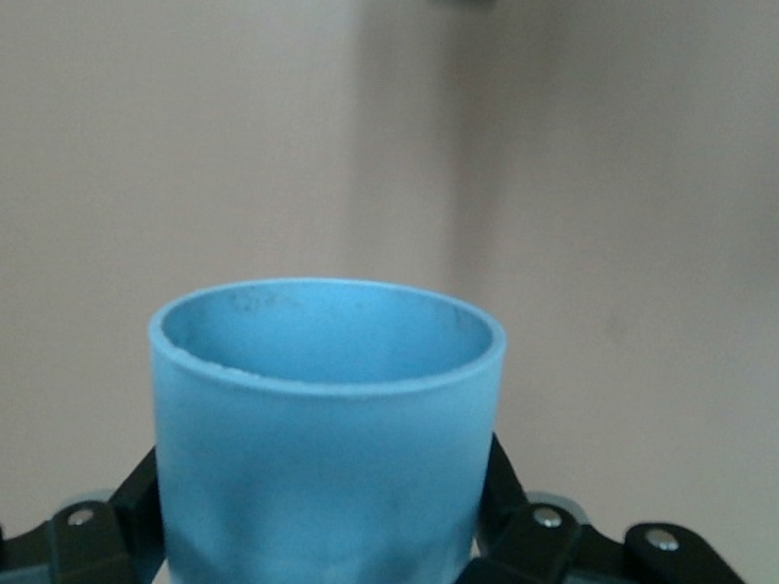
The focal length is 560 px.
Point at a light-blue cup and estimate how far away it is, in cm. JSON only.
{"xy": [326, 406], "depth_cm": 9.0}
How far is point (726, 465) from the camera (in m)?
0.479
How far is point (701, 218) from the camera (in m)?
0.442
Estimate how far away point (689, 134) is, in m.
0.430
